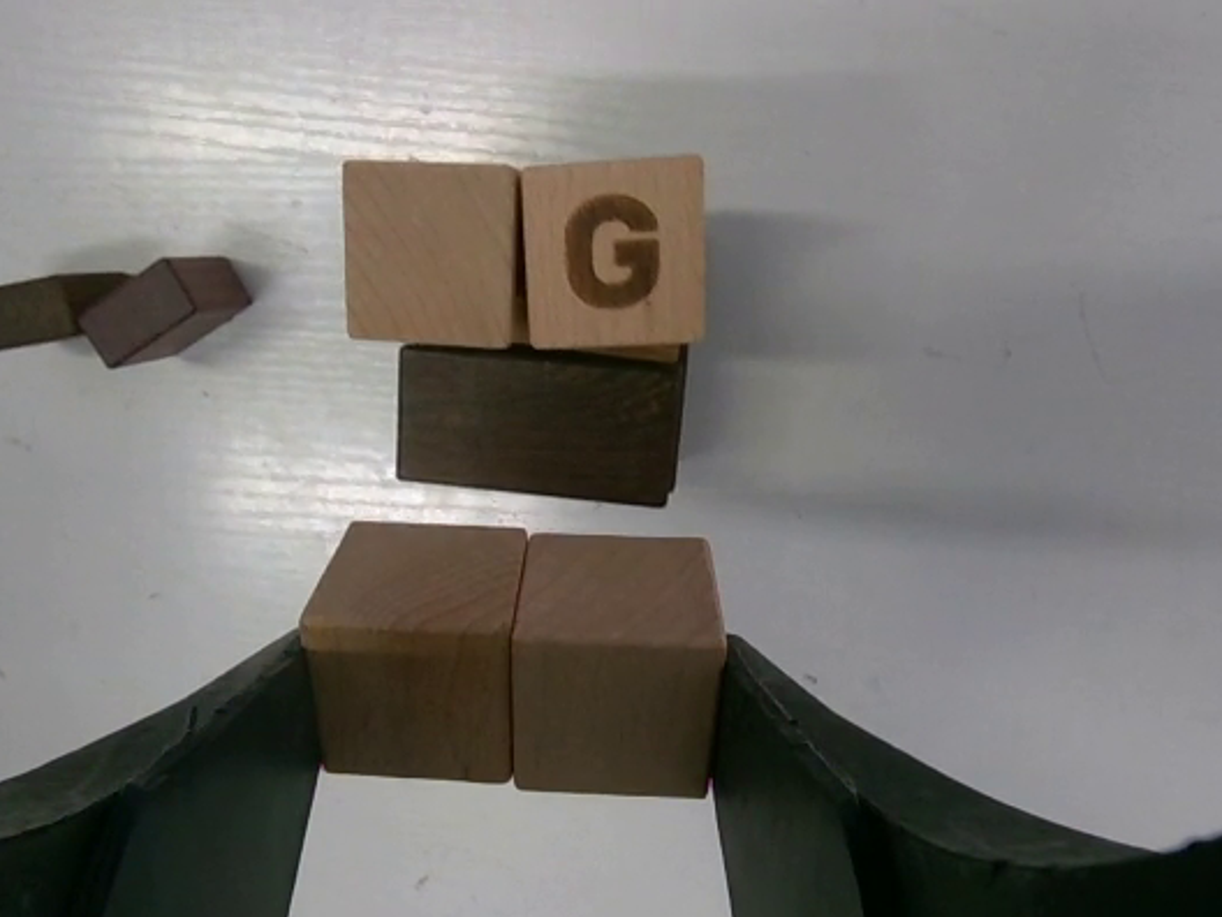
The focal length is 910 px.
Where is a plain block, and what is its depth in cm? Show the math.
Location: (619, 633)
Edge pixels: (612, 793), (623, 539)
Size in the image = √((623 − 612)² + (793 − 539)²) = 254 px
Physical size ≈ 4.0 cm
Depth = focal length × physical size / size in the image = 910 × 4.0 / 254 = 14.3 cm
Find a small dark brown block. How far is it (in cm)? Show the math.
Location: (28, 313)
Edge pixels: (41, 278), (53, 339)
Size in the image = √((53 − 41)² + (339 − 278)²) = 62 px
Physical size ≈ 1.4 cm
Depth = focal length × physical size / size in the image = 910 × 1.4 / 62 = 20.5 cm
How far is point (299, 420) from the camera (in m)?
0.246
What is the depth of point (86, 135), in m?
0.231
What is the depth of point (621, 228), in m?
0.150
